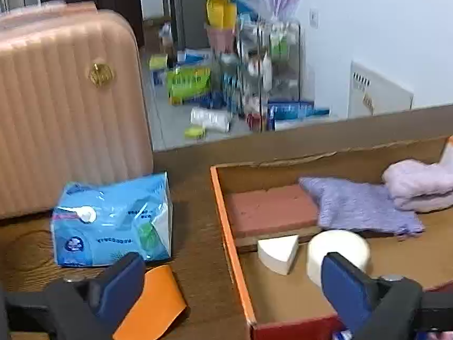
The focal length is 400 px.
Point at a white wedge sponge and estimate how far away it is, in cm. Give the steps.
Position in the image: (278, 254)
Opposite edges: (257, 255), (296, 255)
Span in the image = 296 − 257 = 39 px
Physical span ≈ 3.9 cm
Distance from the camera = focal length × physical span ÷ span in the image = 400 × 3.9 ÷ 39 = 40.0 cm
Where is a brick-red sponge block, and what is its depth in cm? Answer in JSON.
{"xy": [271, 214], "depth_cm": 42.6}
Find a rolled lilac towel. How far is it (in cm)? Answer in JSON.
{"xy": [422, 185], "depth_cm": 43.7}
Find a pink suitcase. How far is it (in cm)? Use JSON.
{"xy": [29, 121], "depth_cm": 42.3}
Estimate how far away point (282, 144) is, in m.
0.64
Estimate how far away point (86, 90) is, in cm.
43.0
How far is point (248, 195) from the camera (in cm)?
45.9
